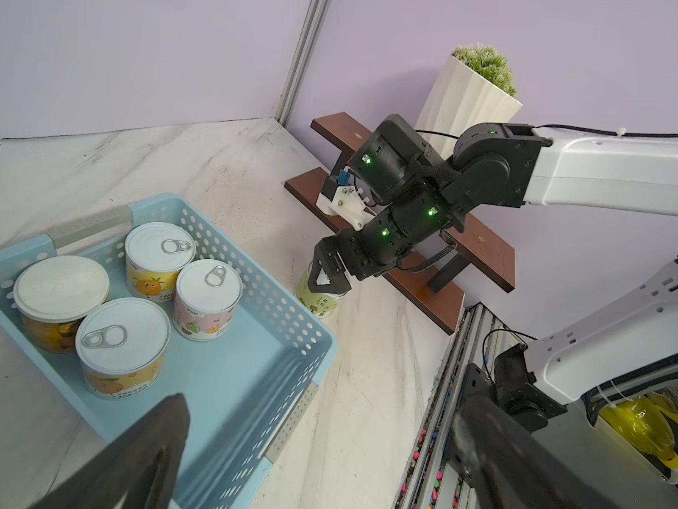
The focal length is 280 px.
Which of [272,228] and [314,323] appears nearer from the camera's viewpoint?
[314,323]

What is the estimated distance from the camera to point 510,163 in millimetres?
266

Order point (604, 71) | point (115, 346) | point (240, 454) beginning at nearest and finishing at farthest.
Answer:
point (115, 346), point (240, 454), point (604, 71)

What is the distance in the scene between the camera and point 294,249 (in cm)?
54.5

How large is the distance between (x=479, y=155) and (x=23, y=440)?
1.538 ft

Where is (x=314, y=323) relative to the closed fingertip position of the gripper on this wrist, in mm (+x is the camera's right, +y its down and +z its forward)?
(-28, 33, 266)

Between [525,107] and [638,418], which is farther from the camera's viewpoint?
[638,418]

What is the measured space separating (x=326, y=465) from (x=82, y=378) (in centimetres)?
27.8

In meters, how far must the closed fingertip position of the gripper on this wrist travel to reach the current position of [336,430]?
0.324

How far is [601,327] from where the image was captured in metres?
0.336

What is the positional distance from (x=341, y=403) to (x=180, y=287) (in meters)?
0.255

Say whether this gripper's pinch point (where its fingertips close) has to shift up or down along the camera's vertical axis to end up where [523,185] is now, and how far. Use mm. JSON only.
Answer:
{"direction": "up", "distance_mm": 110}

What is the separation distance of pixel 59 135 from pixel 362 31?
0.627 metres

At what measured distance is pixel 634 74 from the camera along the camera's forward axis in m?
0.489

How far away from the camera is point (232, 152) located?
0.637 meters

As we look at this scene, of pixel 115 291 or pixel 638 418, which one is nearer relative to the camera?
pixel 115 291

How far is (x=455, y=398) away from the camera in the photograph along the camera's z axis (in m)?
0.500

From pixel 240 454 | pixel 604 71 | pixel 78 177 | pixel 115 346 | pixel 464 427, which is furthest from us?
pixel 604 71

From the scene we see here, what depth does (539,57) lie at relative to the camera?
1.755ft

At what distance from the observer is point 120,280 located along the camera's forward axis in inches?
13.91

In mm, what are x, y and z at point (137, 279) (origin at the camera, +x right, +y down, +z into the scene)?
(-238, 27, 328)

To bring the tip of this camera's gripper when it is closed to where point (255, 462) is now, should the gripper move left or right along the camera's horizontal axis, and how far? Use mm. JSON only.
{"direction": "left", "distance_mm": 71}

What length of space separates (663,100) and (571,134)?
0.403m

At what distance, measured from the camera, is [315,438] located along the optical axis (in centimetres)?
35.7

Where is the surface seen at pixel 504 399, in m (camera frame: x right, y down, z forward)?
(0.221, 0.182, 0.393)

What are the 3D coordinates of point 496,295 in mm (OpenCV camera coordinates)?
(387, 93, 724)

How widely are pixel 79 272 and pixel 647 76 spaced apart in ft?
2.751
